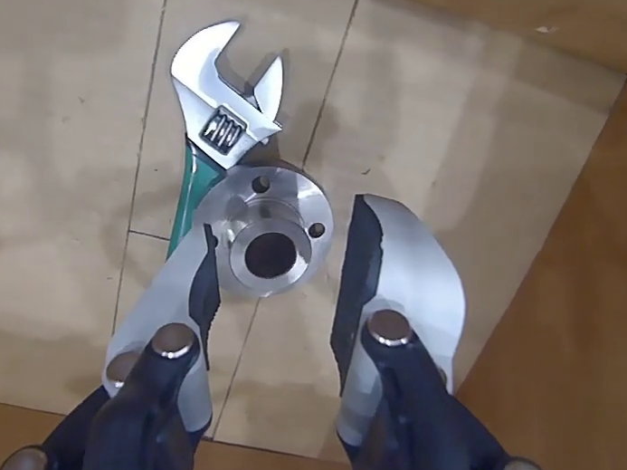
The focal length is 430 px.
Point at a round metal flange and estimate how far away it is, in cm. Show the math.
Position in the image: (271, 222)
Opposite edges: (243, 166), (292, 287)
Size in pixels = sqrt((292 - 243)**2 + (287 - 166)**2) = 131 px
Physical size ~ 4.8 cm
Depth = focal length * physical size / size in pixels = 430 * 4.8 / 131 = 15.8 cm
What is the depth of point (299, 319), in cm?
20.1
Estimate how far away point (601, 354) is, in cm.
14.6
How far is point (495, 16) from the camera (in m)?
0.13
